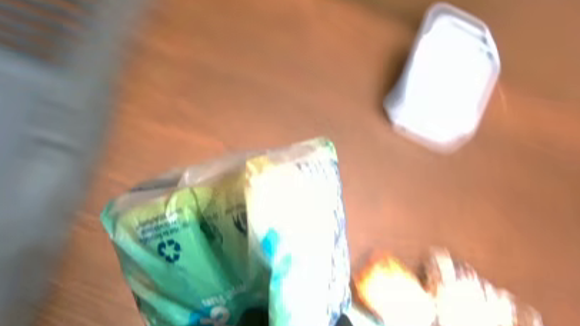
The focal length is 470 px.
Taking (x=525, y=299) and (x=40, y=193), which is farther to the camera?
(x=525, y=299)

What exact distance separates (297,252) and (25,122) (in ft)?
1.444

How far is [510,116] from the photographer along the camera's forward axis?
0.645 meters

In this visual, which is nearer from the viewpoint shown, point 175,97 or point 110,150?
point 110,150

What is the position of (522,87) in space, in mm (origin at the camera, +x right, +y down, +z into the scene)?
(335, -108, 666)

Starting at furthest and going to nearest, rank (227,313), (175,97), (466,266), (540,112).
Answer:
(540,112)
(466,266)
(175,97)
(227,313)

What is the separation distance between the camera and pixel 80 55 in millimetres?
482

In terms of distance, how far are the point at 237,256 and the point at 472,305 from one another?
19.39 inches

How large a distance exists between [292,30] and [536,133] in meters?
0.372

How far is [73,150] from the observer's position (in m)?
0.442

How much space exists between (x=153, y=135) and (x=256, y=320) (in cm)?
44.2

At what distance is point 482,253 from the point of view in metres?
0.569

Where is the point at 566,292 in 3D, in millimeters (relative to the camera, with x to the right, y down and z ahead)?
(355, 166, 586)

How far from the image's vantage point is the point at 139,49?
52.5 centimetres

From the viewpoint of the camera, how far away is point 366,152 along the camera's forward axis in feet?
1.855

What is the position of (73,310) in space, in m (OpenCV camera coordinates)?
(-0.203, 0.139, 0.432)

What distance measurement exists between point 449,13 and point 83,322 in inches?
20.82

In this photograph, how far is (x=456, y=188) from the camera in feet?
1.925

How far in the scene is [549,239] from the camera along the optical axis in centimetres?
60.3

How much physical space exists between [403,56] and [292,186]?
577mm

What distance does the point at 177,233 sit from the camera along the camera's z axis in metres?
0.089

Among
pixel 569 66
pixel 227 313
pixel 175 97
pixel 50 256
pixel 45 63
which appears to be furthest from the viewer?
pixel 569 66
